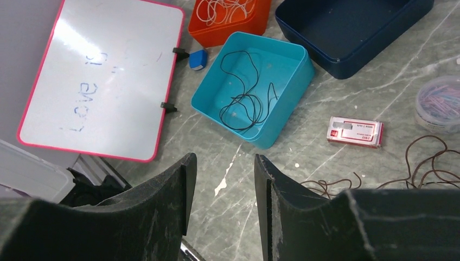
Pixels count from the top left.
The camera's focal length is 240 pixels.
Query: Suppose two grippers wait at opposite side edges of the image. Which one, right or left, has the shorter reach to the small red-and-white packet at pixel (352, 131)?
Result: right
Query: Which vertical edge of the frame is not the closest one to the small red-and-white packet at pixel (352, 131), left or right?
Result: left
Query: To lose sight of the whiteboard at pixel (95, 112) as quickly as possible by panning, which way should the camera go, left or right?
Result: right
